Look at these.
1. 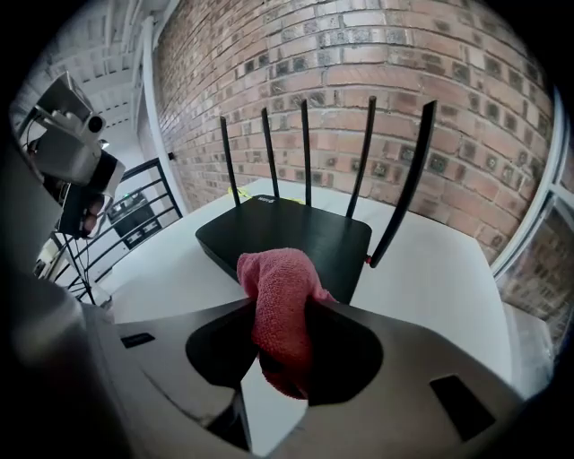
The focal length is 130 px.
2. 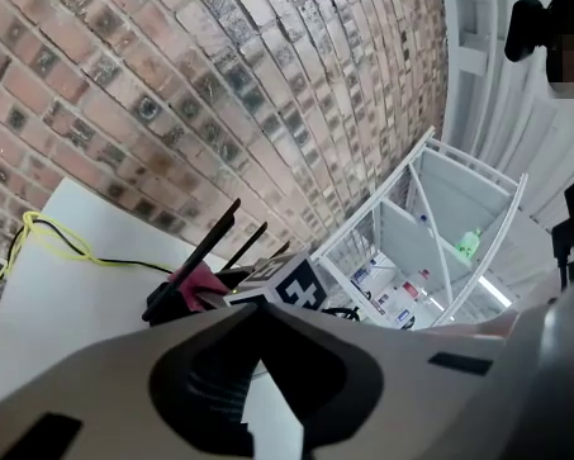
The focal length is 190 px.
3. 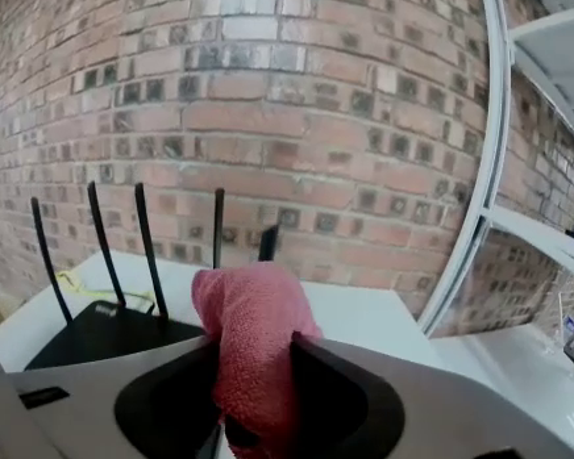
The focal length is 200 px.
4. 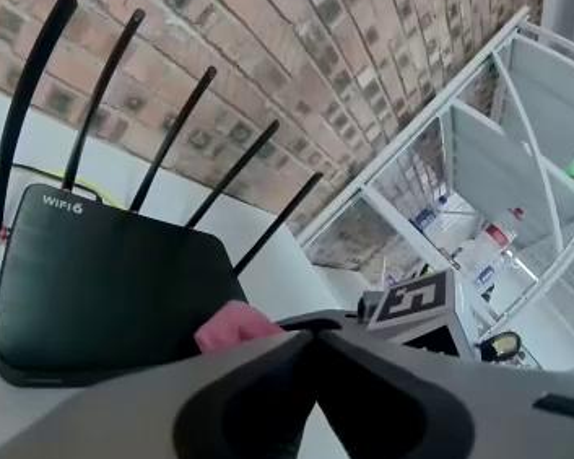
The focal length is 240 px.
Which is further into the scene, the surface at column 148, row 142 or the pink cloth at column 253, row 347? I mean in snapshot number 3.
the surface at column 148, row 142

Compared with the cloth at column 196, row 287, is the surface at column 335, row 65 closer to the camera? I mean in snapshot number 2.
no

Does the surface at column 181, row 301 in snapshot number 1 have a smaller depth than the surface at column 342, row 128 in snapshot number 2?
yes

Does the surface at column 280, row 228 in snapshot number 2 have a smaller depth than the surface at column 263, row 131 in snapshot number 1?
no

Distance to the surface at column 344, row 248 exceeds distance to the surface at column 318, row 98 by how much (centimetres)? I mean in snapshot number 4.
73.1 centimeters

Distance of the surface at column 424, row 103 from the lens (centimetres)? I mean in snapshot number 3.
34.3 centimeters

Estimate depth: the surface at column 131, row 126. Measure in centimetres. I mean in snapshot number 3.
34.2 centimeters

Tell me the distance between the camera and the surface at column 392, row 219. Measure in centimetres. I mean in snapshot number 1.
13.0 centimeters

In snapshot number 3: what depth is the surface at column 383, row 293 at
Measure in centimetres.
47.8 centimeters

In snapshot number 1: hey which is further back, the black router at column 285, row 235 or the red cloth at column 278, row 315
the black router

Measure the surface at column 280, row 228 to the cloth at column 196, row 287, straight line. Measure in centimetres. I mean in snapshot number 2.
48.5 centimeters

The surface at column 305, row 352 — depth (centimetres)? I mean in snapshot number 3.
8.4 centimeters

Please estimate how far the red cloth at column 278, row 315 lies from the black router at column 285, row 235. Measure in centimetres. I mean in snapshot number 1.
13.0 centimeters

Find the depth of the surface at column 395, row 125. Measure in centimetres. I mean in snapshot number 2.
77.3 centimeters

